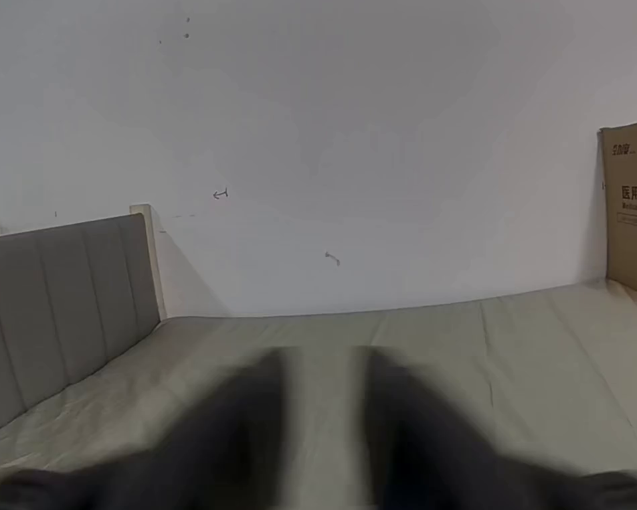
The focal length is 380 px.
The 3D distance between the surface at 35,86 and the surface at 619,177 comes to 216.3 cm.
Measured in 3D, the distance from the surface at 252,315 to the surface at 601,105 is 135.5 cm.
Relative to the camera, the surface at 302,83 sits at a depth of 105.9 cm.
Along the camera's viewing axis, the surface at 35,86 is 116.1 cm out.
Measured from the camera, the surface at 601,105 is 95.6 cm away.
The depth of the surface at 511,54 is 96.4 cm.
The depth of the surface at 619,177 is 91.4 cm.
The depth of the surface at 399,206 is 110.2 cm.
